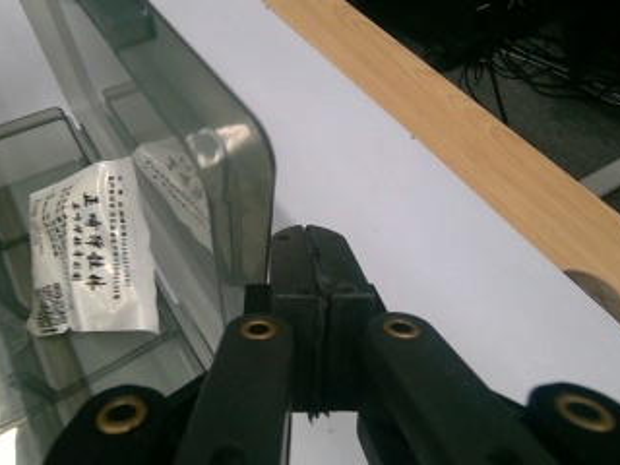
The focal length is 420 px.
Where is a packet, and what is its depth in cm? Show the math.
Pixel: (92, 256)
Edges: (87, 168), (93, 329)
Size in pixels = sqrt((93 - 87)**2 + (329 - 168)**2) = 161 px
Real size ~ 7.6 cm
Distance from the camera = focal length * real size / size in pixels = 420 * 7.6 / 161 = 19.8 cm
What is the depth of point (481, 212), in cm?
27.2
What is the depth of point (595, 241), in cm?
28.7
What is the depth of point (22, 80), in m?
0.322
